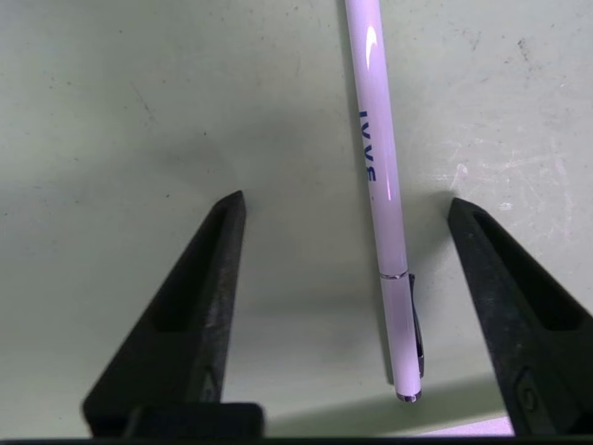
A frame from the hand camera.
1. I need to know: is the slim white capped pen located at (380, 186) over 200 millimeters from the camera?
No
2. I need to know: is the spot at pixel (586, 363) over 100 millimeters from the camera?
No
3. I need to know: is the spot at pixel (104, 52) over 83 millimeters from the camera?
Yes
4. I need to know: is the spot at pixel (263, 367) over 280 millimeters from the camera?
No
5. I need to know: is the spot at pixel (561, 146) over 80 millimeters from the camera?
Yes
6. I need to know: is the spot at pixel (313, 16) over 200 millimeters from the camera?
No
